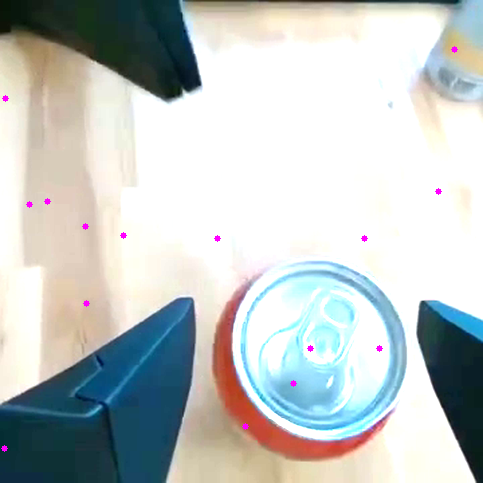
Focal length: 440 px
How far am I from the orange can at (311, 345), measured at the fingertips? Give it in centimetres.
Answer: 2.3 cm
